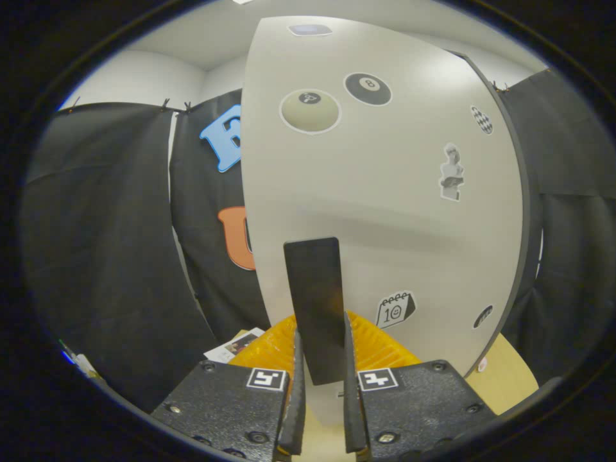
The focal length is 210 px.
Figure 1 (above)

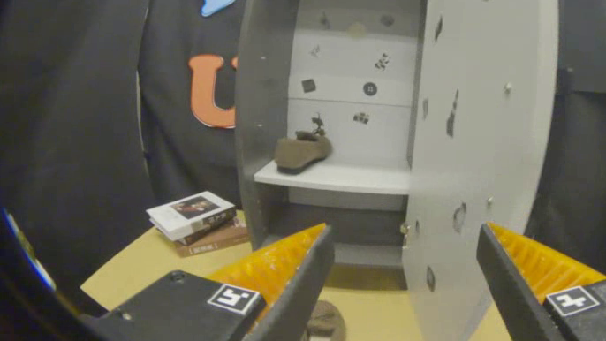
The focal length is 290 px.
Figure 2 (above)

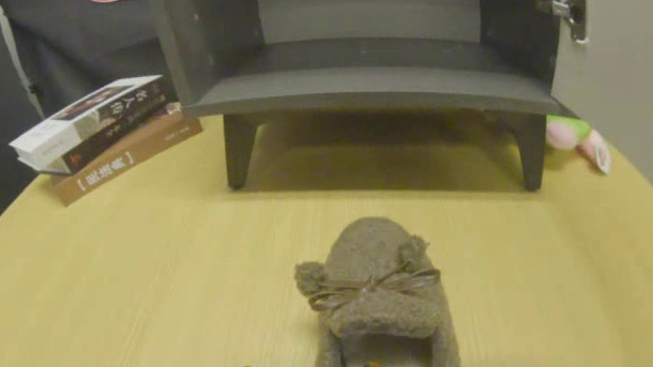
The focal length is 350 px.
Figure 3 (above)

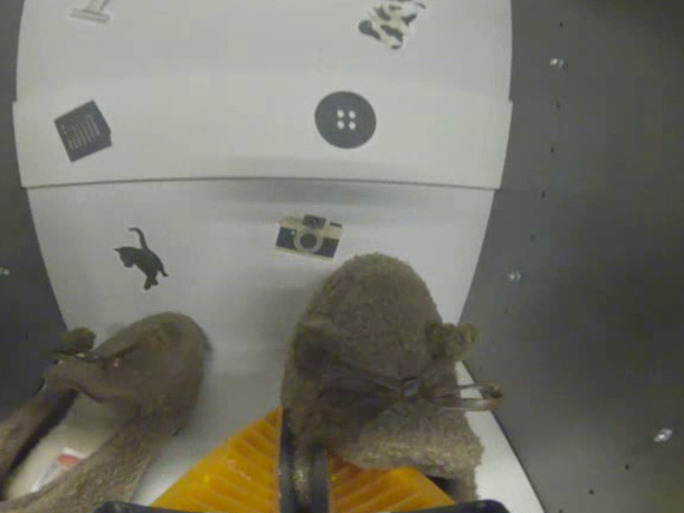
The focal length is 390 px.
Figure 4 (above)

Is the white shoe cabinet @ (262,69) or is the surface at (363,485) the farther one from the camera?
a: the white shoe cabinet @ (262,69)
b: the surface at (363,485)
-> a
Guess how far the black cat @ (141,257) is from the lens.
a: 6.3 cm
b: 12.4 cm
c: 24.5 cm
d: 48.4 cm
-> c
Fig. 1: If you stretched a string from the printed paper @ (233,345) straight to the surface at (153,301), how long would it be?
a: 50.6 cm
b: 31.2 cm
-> a
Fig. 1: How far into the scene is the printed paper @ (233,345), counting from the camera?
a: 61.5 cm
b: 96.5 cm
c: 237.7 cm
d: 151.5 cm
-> a
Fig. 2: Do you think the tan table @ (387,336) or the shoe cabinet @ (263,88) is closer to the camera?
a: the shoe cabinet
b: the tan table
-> b
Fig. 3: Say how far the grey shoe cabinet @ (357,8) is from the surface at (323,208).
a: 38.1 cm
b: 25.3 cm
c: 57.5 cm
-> a
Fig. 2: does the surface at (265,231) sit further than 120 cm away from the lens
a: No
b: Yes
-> a
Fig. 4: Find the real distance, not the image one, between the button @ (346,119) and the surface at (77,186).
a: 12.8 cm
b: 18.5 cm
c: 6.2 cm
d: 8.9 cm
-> b
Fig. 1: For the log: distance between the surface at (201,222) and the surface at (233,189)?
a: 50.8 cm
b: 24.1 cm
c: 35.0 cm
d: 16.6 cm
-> b
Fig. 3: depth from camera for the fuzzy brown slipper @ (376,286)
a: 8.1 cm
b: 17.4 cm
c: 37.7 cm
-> b
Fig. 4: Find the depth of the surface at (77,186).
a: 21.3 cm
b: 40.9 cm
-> a
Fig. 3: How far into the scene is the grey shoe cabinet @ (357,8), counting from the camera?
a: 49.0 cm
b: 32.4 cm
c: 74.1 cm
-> a
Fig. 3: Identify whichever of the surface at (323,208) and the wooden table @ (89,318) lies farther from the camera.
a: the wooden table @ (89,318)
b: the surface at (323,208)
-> b
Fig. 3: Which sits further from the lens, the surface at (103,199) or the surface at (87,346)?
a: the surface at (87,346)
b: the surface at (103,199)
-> b
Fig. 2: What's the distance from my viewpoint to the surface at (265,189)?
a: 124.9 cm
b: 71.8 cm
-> b
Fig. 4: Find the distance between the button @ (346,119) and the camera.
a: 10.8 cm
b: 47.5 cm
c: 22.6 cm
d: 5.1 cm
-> c
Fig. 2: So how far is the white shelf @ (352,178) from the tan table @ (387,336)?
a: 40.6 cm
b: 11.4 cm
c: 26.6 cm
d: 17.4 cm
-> a
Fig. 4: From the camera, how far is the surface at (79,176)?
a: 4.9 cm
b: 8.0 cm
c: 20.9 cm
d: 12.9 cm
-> c
